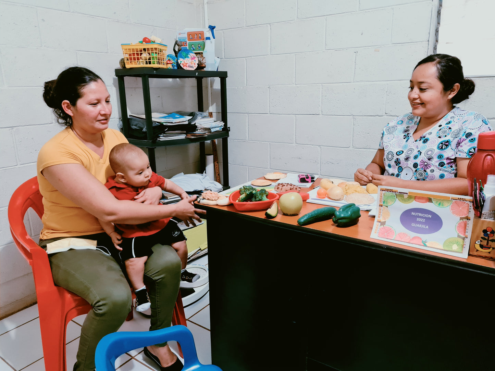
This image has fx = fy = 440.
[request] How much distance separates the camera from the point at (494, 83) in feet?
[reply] 7.3 feet
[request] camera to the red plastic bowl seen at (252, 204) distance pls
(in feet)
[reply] 5.2 feet
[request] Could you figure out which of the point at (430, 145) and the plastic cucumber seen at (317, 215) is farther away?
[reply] the point at (430, 145)
